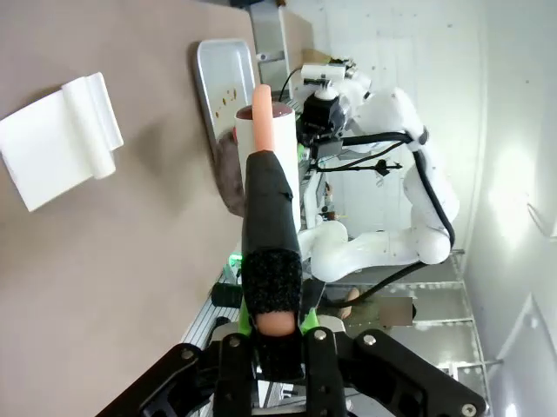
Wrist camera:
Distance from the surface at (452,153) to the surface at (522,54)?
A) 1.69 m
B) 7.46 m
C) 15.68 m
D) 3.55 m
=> A
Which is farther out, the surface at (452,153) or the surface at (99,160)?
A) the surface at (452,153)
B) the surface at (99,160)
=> A
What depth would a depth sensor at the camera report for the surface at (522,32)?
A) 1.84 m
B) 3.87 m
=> A
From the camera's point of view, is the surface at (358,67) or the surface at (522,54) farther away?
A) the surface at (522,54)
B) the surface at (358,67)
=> B
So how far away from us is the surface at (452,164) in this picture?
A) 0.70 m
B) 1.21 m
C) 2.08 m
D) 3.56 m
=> D
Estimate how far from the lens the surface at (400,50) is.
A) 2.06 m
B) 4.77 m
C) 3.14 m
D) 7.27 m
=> C
